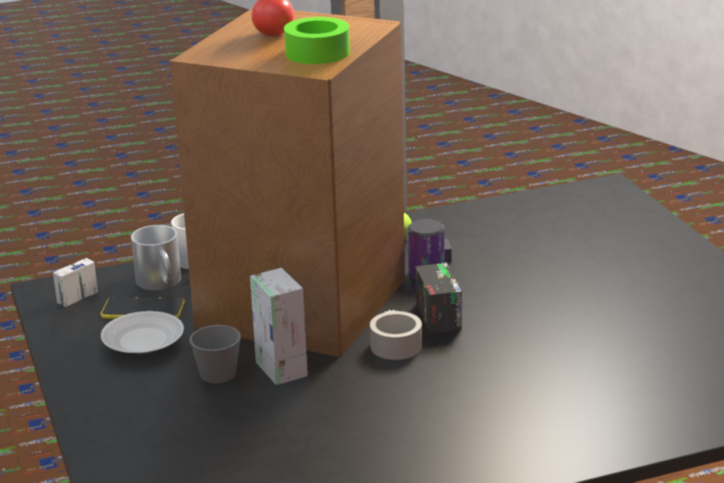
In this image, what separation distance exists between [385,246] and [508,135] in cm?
267.9

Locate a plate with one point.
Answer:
[142, 332]

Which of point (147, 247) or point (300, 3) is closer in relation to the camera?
point (147, 247)

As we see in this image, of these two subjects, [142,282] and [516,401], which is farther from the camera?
[142,282]

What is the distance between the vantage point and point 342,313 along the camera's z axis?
8.861 feet

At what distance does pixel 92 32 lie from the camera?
6.685 m

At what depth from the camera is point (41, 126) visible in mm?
5674

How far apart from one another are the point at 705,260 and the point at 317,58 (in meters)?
0.977

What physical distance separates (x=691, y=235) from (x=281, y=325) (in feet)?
3.301

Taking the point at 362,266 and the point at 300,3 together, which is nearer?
the point at 362,266

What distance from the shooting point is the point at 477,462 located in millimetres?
2418

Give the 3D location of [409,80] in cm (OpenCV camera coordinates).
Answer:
(19.1, -65.3, 601.1)

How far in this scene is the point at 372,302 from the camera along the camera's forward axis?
2837 mm

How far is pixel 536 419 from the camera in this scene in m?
2.526

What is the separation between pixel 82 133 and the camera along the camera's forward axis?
5600 mm

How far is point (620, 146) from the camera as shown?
17.530ft

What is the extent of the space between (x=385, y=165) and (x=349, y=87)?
0.258 meters

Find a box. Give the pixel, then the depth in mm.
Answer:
[439,298], 2766 mm

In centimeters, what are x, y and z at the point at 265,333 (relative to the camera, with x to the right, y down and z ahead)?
(-17.1, 16.4, 263.4)
